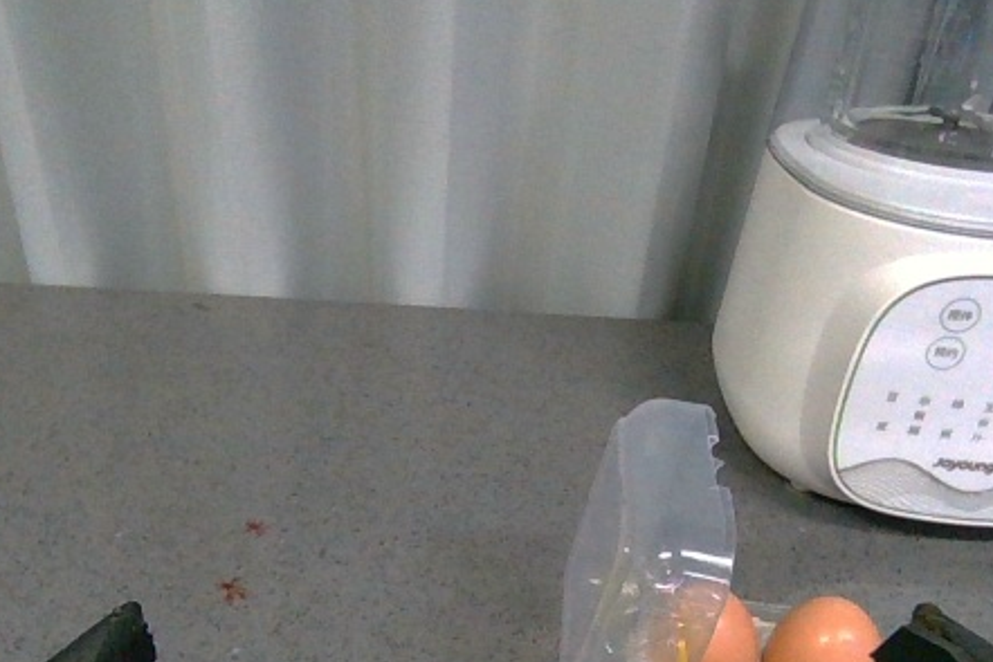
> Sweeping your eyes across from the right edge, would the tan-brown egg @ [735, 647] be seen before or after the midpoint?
before
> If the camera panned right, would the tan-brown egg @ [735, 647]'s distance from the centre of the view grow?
no
